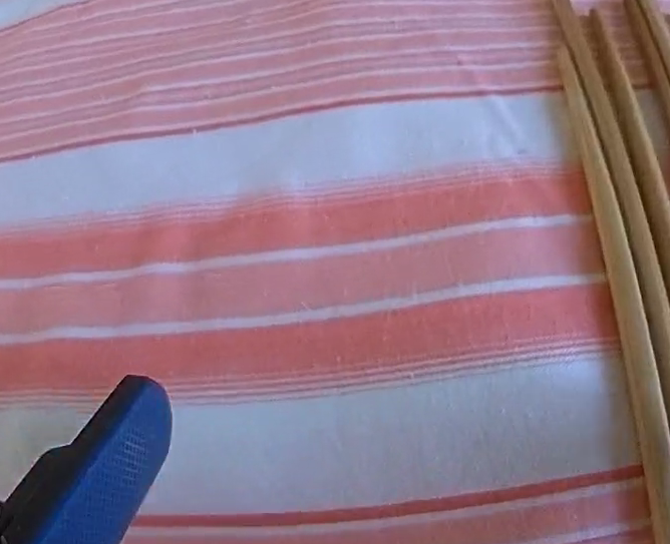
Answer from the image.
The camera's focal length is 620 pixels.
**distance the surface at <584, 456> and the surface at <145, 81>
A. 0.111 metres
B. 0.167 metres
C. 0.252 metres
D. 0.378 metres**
B. 0.167 metres

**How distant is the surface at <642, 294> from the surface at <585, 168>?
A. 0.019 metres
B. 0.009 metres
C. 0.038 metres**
C. 0.038 metres

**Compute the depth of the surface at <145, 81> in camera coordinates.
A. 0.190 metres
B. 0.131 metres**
A. 0.190 metres

